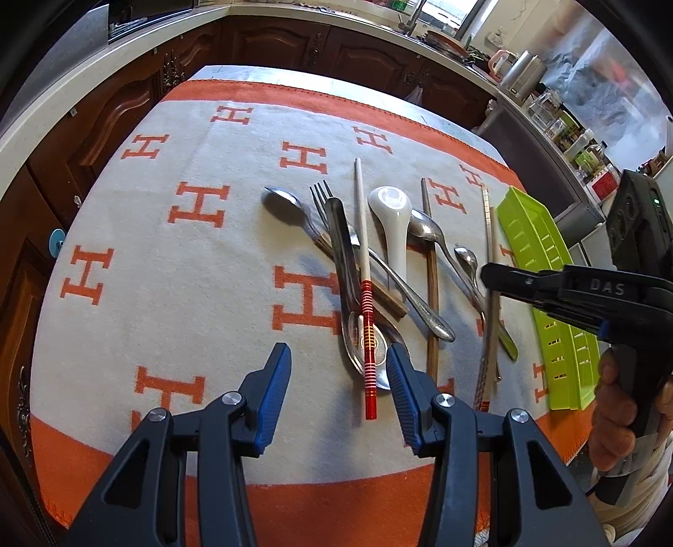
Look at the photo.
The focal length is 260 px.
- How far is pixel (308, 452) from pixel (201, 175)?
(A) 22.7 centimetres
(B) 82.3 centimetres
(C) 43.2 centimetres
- (A)
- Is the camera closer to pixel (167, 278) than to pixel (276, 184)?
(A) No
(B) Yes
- (B)
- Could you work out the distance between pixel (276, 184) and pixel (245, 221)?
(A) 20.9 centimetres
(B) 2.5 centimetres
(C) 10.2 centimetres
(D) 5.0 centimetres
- (D)
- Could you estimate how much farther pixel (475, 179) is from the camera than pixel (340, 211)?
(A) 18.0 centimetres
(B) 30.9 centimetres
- (A)
